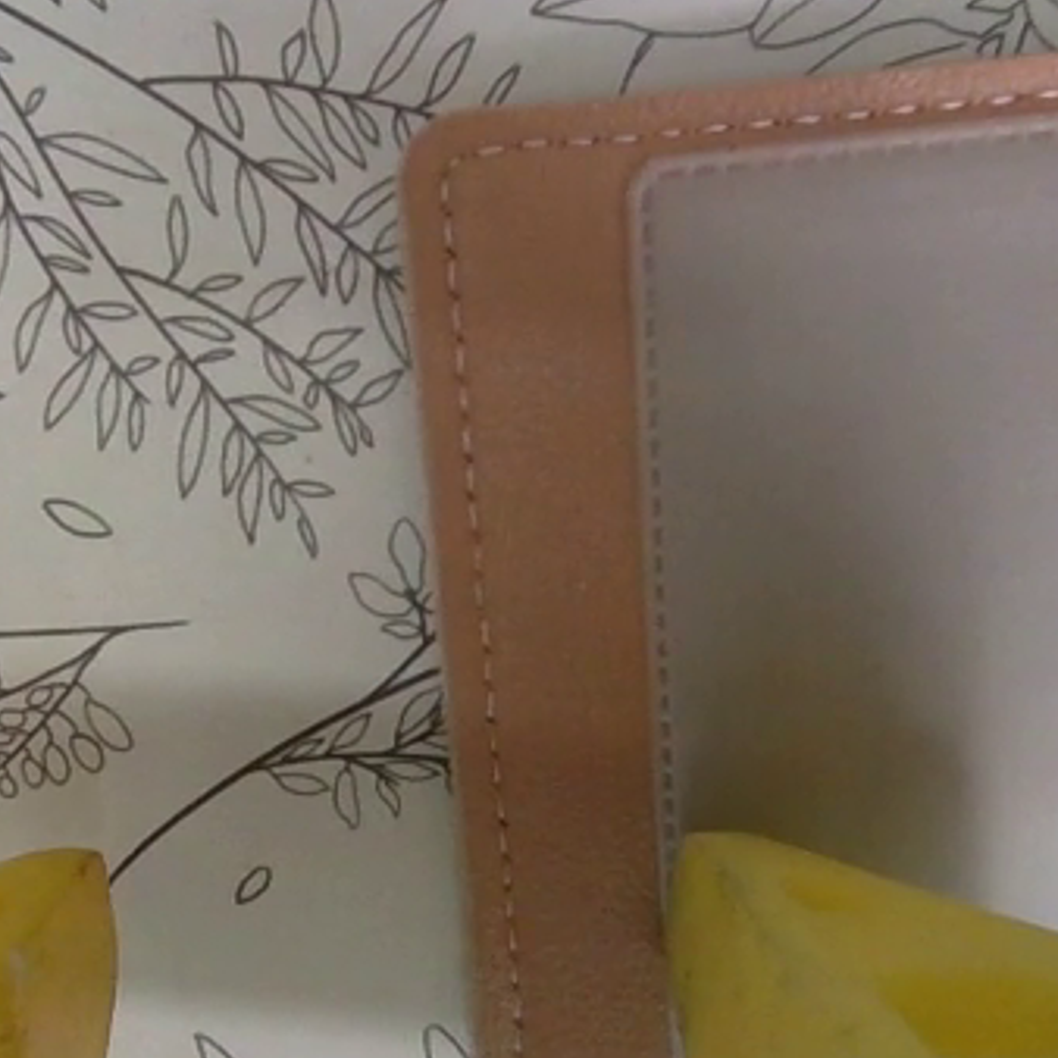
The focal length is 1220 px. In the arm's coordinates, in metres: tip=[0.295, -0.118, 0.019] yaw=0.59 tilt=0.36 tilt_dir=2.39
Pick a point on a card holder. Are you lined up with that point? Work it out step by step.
Card holder: pixel (893, 424)
Going straight down, the gripper lands at: (400, 866)
Offset right in the image ≈ 0.037 m
Offset up in the image ≈ 0.037 m
Image right, in the arm's axes = (cos(yaw), sin(yaw)) = (cos(0.59), sin(0.59)) = (0.831, 0.556)
Image up, in the arm's axes = (-sin(yaw), cos(yaw)) = (-0.556, 0.831)
Move = offset right × image right + offset up × image up = 0.037 × (0.831, 0.556) + 0.037 × (-0.556, 0.831) = (0.010, 0.051) m
Goal = tip + move = (0.295, -0.118) + (0.010, 0.051) = (0.305, -0.067) m
Distance to move = √(0.010² + 0.051²) = 0.052 m
Lined up (within 0.02 m)? 0.052 ≥ 0.02, so no
